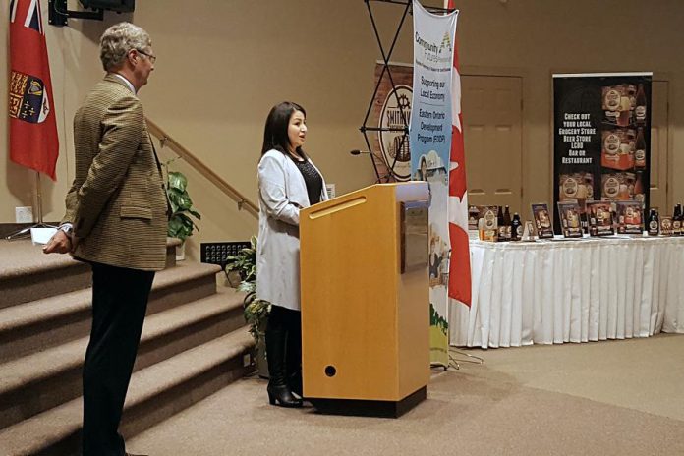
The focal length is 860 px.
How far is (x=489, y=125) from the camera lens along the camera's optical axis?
7570mm

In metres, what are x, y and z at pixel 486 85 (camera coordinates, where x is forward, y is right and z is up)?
(7.50, 1.26, 1.24)

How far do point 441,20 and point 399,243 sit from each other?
156 centimetres

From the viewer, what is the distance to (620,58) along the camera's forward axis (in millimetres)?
7879

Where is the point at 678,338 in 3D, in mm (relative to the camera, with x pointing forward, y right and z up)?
(5879, 2298, -755)

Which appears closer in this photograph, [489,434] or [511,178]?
[489,434]

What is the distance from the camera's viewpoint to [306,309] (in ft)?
13.1

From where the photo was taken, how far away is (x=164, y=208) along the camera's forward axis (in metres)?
2.98

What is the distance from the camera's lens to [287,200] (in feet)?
13.3

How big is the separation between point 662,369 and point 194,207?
11.0ft

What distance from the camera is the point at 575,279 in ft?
18.6

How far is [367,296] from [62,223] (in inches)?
57.4

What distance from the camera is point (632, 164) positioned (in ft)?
21.8

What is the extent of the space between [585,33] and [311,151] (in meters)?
2.91

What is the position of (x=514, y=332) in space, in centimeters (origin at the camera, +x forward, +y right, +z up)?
(556, 111, -68)

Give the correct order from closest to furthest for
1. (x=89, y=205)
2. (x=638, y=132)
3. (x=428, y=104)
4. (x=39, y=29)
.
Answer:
(x=89, y=205) → (x=428, y=104) → (x=39, y=29) → (x=638, y=132)

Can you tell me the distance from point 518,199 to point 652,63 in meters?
1.84

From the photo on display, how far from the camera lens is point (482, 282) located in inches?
214

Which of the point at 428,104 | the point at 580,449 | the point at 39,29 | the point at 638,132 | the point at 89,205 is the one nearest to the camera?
the point at 89,205

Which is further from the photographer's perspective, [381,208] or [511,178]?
[511,178]

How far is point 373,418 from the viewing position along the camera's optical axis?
3.92m

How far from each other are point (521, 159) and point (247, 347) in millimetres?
3797
